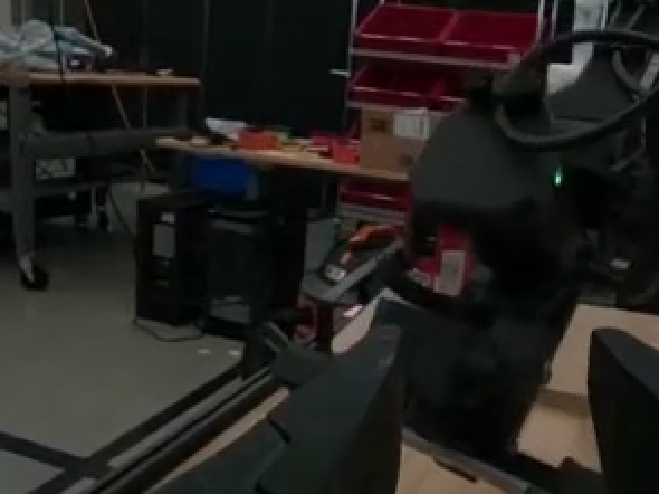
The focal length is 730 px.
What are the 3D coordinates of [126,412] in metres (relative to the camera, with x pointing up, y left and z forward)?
(-0.539, 0.649, 2.485)

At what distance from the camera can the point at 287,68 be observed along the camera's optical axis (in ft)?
15.595

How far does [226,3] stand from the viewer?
4.880 metres

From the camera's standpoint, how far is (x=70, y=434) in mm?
2326

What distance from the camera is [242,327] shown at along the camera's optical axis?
3.172 metres

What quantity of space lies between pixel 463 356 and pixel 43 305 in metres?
3.396

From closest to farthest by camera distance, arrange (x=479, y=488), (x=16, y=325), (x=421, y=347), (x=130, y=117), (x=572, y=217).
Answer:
(x=421, y=347), (x=572, y=217), (x=479, y=488), (x=16, y=325), (x=130, y=117)

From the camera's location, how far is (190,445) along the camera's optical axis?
2.061ft

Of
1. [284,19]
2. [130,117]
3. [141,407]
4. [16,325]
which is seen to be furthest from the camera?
[284,19]

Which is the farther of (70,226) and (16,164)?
(70,226)

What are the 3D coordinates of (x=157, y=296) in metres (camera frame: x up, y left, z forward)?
(-0.210, 0.721, 3.253)

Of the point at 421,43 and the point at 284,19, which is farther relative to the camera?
the point at 284,19

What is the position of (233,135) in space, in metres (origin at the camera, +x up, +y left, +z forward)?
(0.524, 0.433, 3.484)

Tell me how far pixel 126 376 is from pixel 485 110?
2596 mm

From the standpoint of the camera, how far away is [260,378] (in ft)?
2.457

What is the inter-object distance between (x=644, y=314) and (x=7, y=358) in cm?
266.5

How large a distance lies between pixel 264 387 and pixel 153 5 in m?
4.735

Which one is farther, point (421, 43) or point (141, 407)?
point (421, 43)

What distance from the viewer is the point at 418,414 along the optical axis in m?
0.311

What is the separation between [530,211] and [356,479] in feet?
0.752

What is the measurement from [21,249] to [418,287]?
11.896 ft

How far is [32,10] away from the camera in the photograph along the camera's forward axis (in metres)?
5.373

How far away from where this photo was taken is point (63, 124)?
3898 mm
